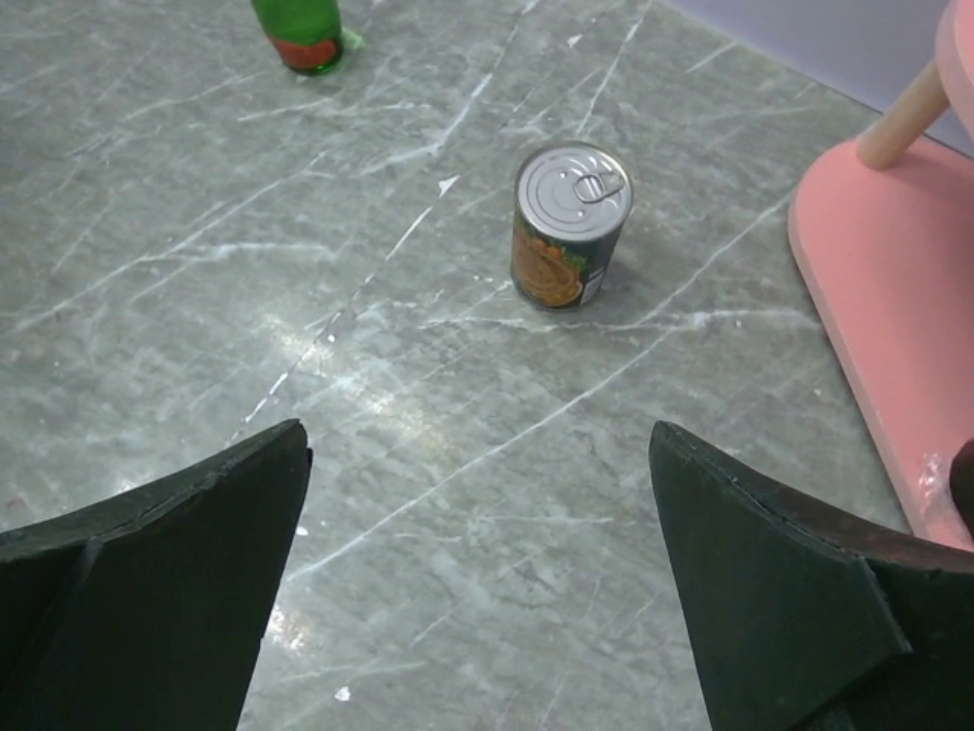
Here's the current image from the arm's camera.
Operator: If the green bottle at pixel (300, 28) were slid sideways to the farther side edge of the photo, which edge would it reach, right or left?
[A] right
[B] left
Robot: [A] right
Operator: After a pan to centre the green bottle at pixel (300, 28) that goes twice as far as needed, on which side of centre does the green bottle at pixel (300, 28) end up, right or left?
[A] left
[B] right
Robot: [B] right
